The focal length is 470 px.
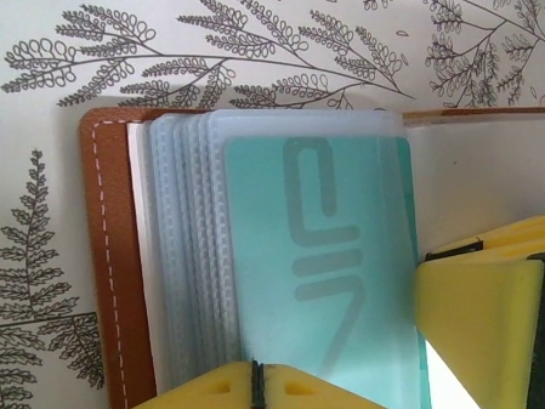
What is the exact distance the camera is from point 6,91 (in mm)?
89

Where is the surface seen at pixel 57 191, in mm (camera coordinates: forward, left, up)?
(92, 43, 3)

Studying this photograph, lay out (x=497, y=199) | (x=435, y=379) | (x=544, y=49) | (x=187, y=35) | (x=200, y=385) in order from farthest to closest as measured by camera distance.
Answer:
(x=544, y=49)
(x=497, y=199)
(x=435, y=379)
(x=187, y=35)
(x=200, y=385)

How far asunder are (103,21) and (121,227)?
1.75 inches

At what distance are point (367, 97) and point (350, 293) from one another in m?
0.059

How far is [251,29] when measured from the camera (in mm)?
119

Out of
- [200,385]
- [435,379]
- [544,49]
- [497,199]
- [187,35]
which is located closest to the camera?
[200,385]

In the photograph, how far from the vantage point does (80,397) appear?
9.1 cm

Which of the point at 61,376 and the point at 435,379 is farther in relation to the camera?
the point at 435,379

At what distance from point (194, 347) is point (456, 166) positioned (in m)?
0.094

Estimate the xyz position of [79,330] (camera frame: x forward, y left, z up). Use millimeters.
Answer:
(92, 39, -25)

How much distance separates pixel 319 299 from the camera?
0.105 metres

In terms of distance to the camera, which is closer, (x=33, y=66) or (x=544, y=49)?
(x=33, y=66)

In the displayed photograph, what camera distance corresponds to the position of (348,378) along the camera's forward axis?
10.8cm

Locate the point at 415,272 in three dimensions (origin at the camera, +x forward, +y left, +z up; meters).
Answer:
(0.120, -0.036, -0.017)

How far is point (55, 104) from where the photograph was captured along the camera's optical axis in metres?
0.093

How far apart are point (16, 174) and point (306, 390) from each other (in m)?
0.067

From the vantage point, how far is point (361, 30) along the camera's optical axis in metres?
0.138

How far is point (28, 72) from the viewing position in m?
0.091

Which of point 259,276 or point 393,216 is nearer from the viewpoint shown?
point 259,276

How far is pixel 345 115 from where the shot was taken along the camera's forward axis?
0.367 ft

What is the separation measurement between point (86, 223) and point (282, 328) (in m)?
0.046
